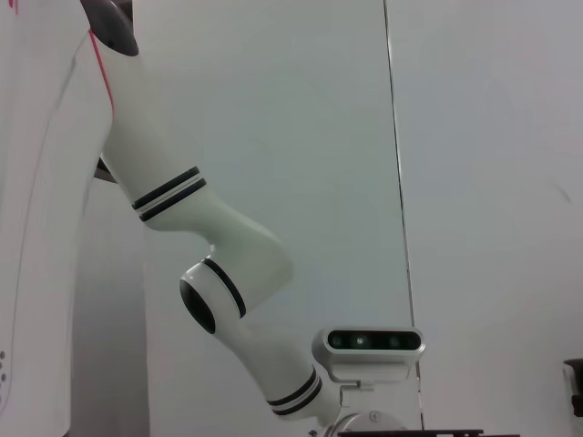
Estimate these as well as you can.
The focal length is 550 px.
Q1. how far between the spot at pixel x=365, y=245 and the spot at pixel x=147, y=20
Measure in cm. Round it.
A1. 52

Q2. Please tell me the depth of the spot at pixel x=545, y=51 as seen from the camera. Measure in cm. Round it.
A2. 84

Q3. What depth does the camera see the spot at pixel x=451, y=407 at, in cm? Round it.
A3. 83

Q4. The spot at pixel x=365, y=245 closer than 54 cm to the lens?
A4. no

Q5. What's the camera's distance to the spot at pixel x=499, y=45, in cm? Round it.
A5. 85

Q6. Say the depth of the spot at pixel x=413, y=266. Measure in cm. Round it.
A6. 85

